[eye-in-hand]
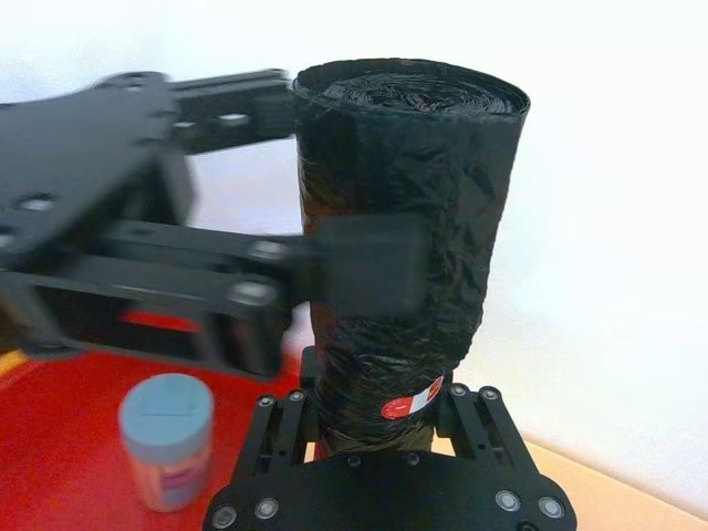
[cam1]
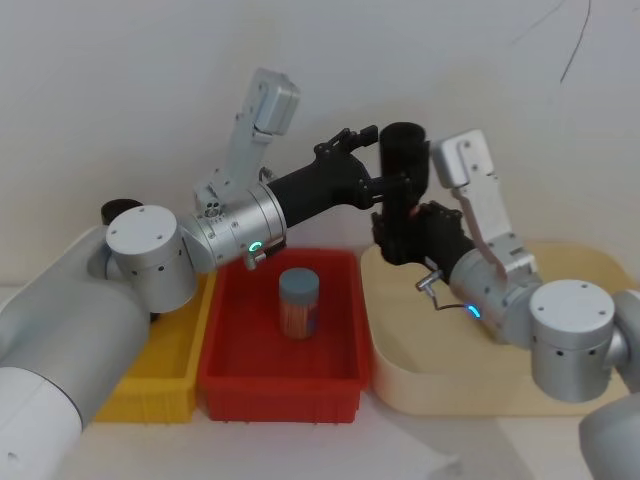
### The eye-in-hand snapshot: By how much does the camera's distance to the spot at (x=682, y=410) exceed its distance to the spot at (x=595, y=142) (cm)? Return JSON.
{"value_cm": 4.1}

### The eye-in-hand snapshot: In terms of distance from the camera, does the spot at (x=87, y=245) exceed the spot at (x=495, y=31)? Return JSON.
{"value": false}

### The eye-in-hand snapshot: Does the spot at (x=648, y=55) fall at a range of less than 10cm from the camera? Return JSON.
{"value": false}

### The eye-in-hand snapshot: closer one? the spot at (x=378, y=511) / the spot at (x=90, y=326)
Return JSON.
{"value": "spot at (x=90, y=326)"}

